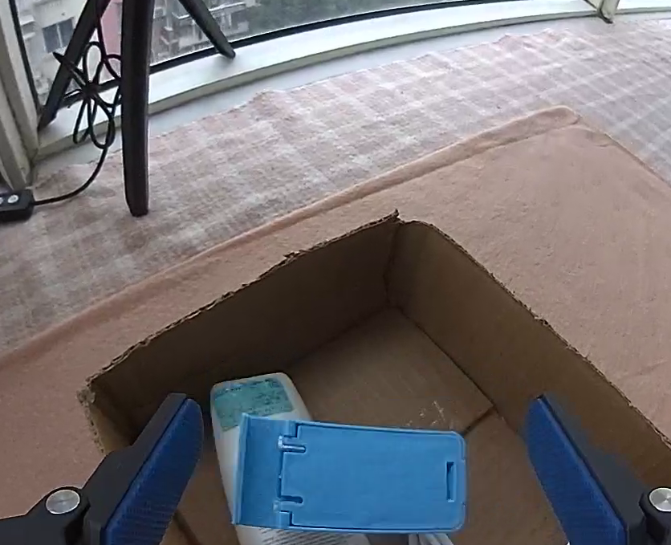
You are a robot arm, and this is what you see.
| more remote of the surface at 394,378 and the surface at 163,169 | The surface at 163,169. |
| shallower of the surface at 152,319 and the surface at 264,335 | The surface at 264,335. |
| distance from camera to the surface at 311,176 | 34.1 centimetres. |
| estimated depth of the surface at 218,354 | 20.3 centimetres. |
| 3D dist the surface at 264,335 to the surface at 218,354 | 2.3 centimetres. |
